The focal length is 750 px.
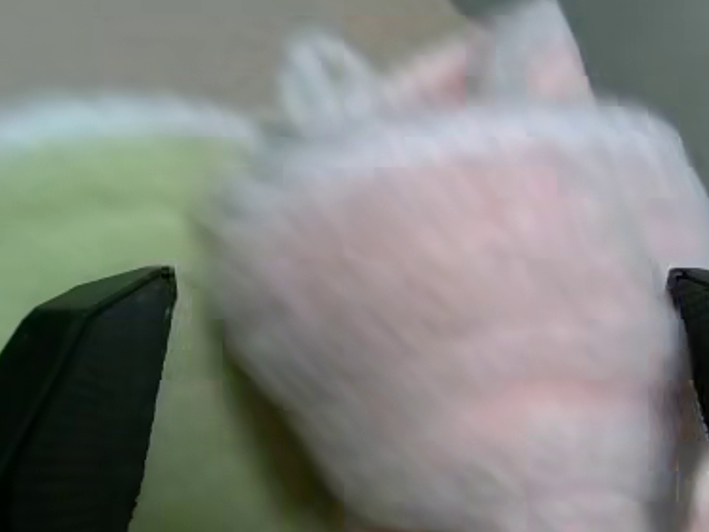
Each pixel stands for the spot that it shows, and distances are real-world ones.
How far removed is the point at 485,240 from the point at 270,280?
0.027m

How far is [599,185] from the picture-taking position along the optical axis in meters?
0.094

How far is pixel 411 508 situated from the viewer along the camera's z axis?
8.9 centimetres

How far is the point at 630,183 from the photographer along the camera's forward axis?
0.098 m

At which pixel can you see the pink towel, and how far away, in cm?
(497, 285), 8.5 cm

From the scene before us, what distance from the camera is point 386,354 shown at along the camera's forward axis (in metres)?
0.088

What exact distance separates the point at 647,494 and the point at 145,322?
0.201 ft

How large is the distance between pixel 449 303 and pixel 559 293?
1.3cm

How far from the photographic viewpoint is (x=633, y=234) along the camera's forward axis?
0.313 ft

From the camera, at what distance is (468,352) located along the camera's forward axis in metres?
0.085

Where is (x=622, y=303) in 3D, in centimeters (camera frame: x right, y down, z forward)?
(3.2, 0.4, 9.0)

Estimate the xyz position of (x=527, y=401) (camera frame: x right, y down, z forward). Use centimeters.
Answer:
(1.9, 1.5, 8.5)

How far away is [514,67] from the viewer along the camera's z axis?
0.124m

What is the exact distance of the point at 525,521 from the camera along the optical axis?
0.084 meters
